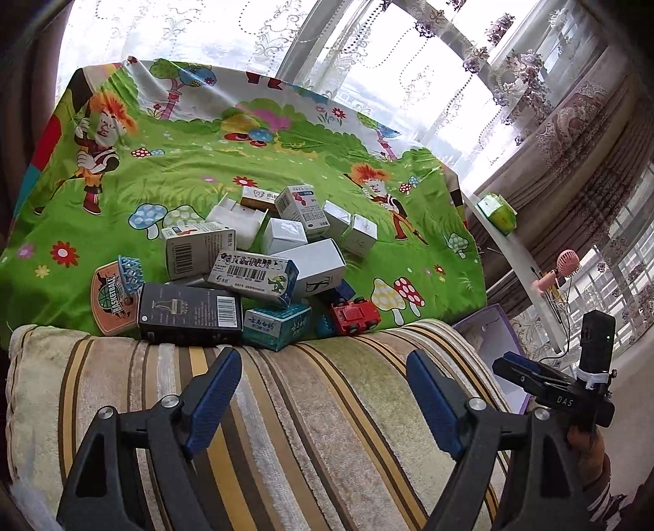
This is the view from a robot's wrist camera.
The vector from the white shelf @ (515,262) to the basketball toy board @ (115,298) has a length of 86.6 cm.
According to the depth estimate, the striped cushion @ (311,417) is 13.2 cm from the camera.
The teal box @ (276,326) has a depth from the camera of 17.7 cm.
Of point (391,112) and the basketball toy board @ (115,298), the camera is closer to the basketball toy board @ (115,298).
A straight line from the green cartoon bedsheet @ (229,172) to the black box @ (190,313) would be 29.0 cm long.
